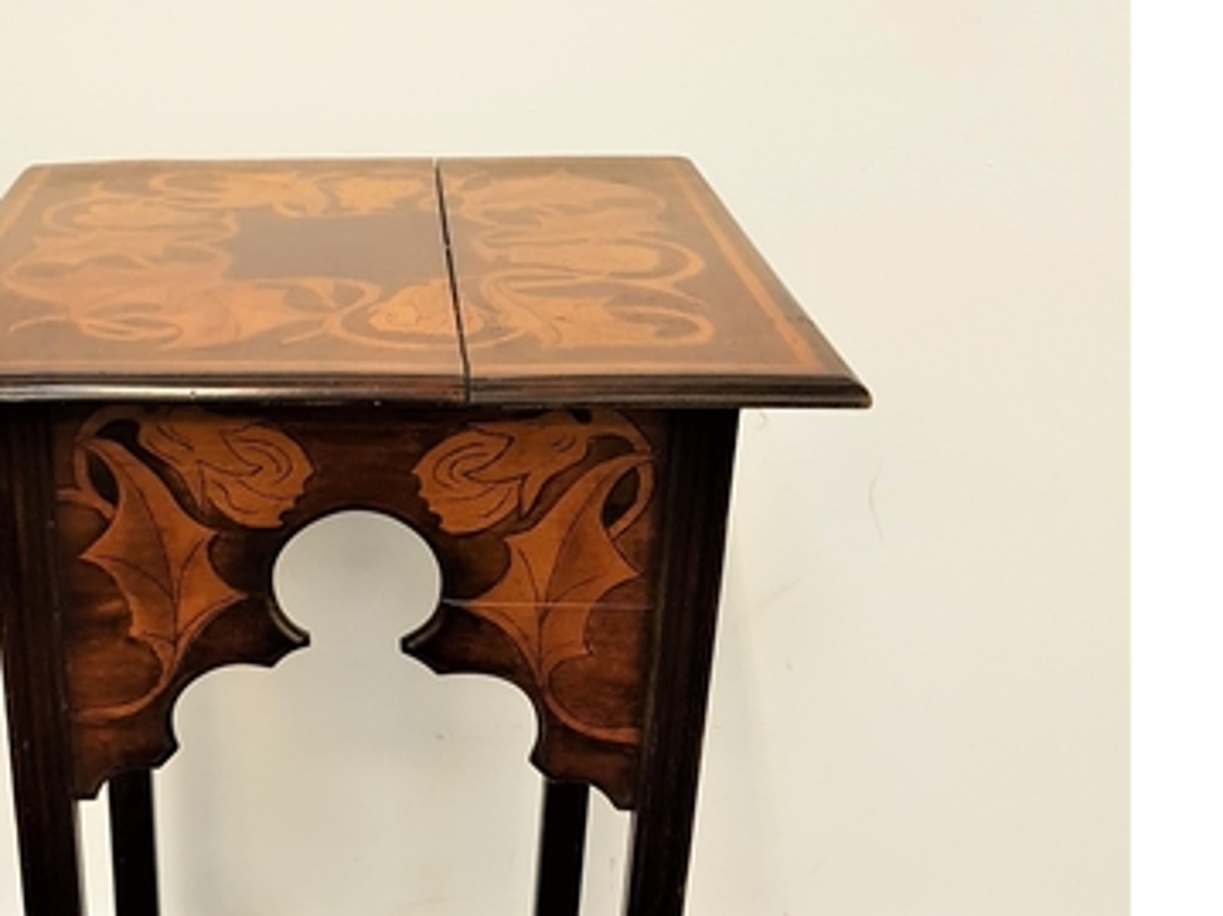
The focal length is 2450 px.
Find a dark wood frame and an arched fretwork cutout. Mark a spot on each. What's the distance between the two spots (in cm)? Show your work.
Dark wood frame: pixel (403, 434), depth ~ 111.4 cm
Arched fretwork cutout: pixel (301, 468), depth ~ 112.1 cm
Offset in the image plane ~ 4.9 cm
Depth offset = 112.1 - 111.4 = 0.7 cm
Total distance = sqrt(offset in the image plane**2 + depth offset**2) = sqrt(4.9**2 + 0.7**2) = 4.9 cm
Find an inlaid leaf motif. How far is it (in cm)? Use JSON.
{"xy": [546, 532], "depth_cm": 113.3}
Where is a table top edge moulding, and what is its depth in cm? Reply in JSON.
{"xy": [359, 291], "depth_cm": 115.7}
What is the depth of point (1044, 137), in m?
1.46
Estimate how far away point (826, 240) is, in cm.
148.6
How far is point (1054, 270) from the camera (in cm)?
149.7
